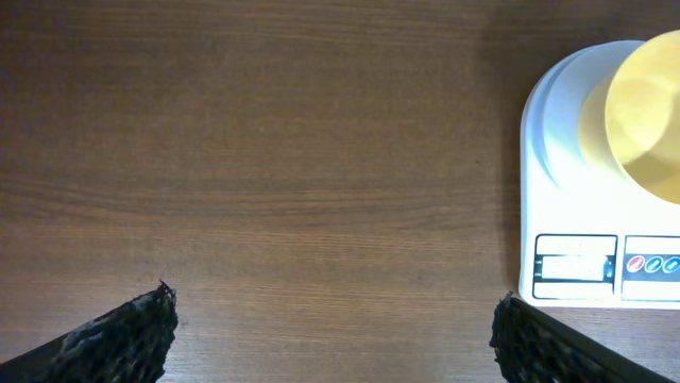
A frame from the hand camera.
How far does the TCP still need to travel forward to reach the level of the blue TARE button at (652, 266)? Reply in plain English.

Counting only the direction the gripper points, the blue TARE button at (652, 266) is ahead of the jaw tips by 0.158 m.

Is the scale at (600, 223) on the left or right of the gripper as seen in the photo? Reply in plain English.

The scale is positioned to the gripper's right.

How far forward must the end effector still travel before its fingertips come level with the scale? Reply in plain English.

Along the tool axis, the scale sits beyond the tool tip by 0.172 m.

If the gripper were to line up with the blue TARE button at (652, 266), would it shift left or right? Reply in plain English.

Compared with the jaws, the blue TARE button at (652, 266) is off to the right.

